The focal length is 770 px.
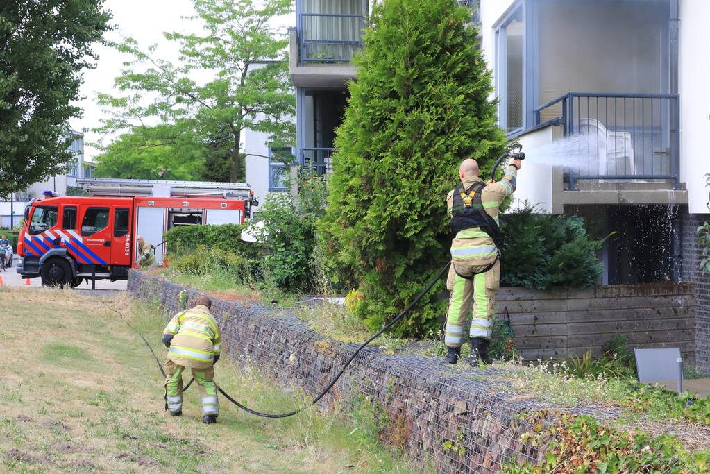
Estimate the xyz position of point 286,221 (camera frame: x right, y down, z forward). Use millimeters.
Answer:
(-1205, -268, 13547)

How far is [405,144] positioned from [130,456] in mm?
3510

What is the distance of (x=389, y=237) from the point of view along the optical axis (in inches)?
281

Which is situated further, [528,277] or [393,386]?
[528,277]

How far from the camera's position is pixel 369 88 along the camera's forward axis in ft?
24.0

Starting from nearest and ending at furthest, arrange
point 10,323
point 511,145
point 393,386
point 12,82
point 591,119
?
1. point 393,386
2. point 511,145
3. point 591,119
4. point 10,323
5. point 12,82

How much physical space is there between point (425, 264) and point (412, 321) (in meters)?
0.55

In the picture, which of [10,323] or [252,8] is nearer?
[10,323]

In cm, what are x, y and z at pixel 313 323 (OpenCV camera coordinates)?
(-46, 96, 861)

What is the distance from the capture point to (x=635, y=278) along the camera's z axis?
431 inches

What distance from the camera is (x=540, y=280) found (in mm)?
8422

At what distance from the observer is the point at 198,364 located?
7.71 meters

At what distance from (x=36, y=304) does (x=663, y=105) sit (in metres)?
12.6

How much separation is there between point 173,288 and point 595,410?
38.1 feet

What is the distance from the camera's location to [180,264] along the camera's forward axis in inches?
711

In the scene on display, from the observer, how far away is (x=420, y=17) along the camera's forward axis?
23.4 feet

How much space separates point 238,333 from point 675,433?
7474mm

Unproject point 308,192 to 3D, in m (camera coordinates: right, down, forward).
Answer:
(-0.83, -0.80, 13.85)

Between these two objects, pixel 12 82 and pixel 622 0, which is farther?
pixel 12 82

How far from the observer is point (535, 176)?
1022 centimetres

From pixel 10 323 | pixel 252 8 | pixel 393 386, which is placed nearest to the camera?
pixel 393 386

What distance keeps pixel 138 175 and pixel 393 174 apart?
130 ft

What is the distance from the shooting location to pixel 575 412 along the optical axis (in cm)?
418
